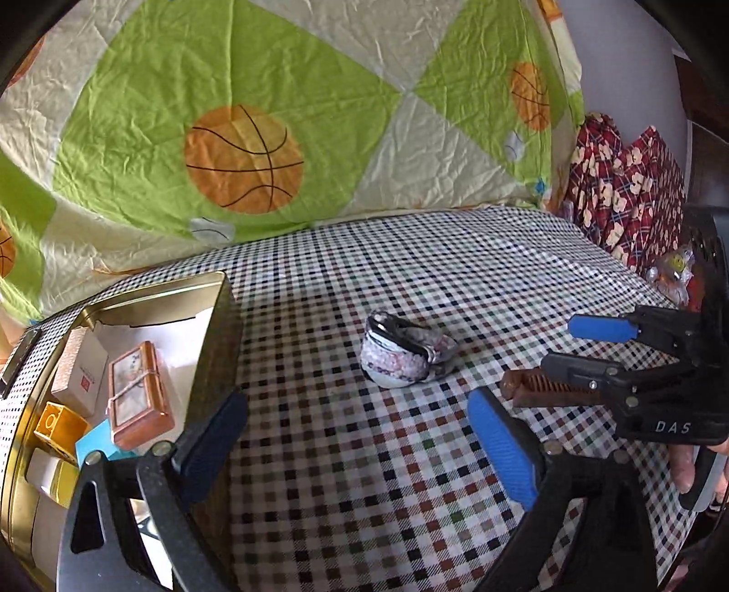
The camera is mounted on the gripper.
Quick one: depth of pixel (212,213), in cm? The distance from the camera to pixel (212,213) is 32.5 cm.
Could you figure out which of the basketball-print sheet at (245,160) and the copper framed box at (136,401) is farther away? Between the basketball-print sheet at (245,160) and the copper framed box at (136,401), the object deeper in the scene is the basketball-print sheet.
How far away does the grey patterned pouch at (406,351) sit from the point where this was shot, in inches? Seen from the camera, the grey patterned pouch at (406,351) lies at a depth of 6.7 in.
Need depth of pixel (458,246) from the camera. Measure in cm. Along the camera's viewing axis, pixel (458,246) is 35.5 cm out.
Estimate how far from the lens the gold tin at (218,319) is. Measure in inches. Seen from the camera, the gold tin at (218,319) lies at a depth of 7.1 in.
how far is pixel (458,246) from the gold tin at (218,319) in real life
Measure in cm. Measured in 3D, the distance from the gold tin at (218,319) to pixel (458,246) is 30.9 cm.
